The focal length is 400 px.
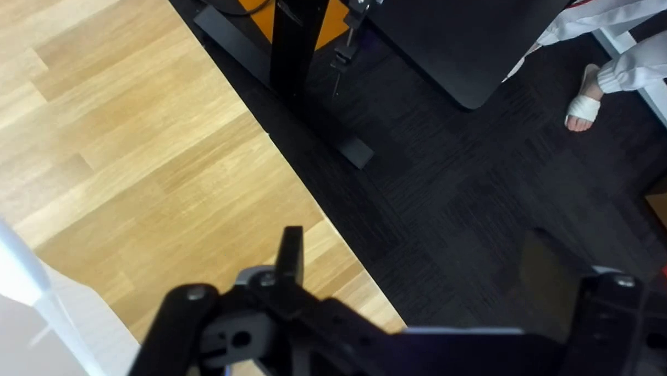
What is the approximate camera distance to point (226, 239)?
0.392 metres

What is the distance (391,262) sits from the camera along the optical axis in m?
1.194

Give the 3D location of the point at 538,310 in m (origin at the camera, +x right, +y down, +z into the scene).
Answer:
(0.644, 0.386, 1.254)

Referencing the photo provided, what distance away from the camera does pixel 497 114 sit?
1.318 metres

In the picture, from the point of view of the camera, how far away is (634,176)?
1.379 m

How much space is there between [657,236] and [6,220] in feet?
5.654

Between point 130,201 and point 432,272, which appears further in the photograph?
point 432,272

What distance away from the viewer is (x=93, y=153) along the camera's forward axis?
1.259 ft

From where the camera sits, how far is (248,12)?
116.9 cm

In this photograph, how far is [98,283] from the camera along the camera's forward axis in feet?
1.214

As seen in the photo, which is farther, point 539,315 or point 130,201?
point 539,315

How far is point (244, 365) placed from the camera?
1.245ft

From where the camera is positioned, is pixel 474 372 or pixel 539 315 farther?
pixel 539 315

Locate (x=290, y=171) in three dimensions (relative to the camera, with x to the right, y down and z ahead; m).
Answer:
(-0.043, -0.017, 0.410)

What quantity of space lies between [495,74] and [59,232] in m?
0.480

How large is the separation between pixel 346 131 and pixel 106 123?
32.36 inches

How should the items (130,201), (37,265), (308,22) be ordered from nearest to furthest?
1. (37,265)
2. (130,201)
3. (308,22)

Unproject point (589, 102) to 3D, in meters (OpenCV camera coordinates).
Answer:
(0.845, -0.282, 1.323)

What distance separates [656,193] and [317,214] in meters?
1.420

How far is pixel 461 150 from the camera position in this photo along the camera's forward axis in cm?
128.0

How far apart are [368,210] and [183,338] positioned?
111.9 centimetres

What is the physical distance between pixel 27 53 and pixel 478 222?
1168 millimetres

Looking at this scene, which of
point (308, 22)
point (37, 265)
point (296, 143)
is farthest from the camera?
point (296, 143)
